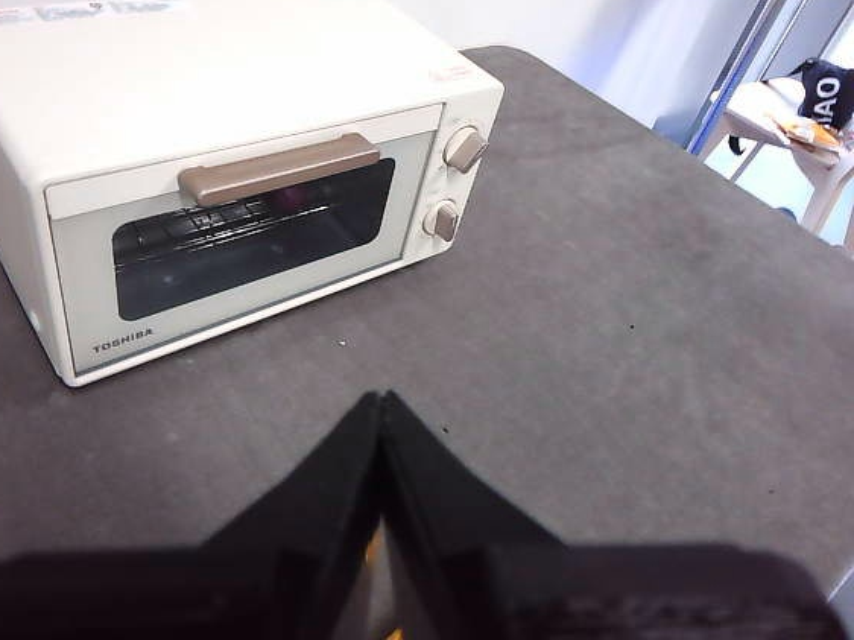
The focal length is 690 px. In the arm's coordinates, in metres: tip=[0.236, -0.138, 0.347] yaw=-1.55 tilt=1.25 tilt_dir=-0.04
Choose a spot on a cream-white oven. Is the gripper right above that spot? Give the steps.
Cream-white oven: pixel (193, 164)
Where the gripper would land: below the picture
Offset right in the picture ≈ -0.091 m
Offset up in the picture ≈ 0.288 m
Picture right, in the arm's axes = (cos(yaw), sin(yaw)) = (cos(-1.55), sin(-1.55)) = (0.021, -1.000)
Picture up, in the arm's axes = (-sin(yaw), cos(yaw)) = (1.000, 0.021)
Move = offset right × picture right + offset up × picture up = -0.091 × (0.021, -1.000) + 0.288 × (1.000, 0.021) = (0.286, 0.097) m
New position = tip + move = (0.236, -0.138) + (0.286, 0.097) = (0.522, -0.041) m
Length of the move = √(0.286² + 0.097²) = 0.302 m
Lined up (within 0.02 m)? 0.302 ≥ 0.02, so no
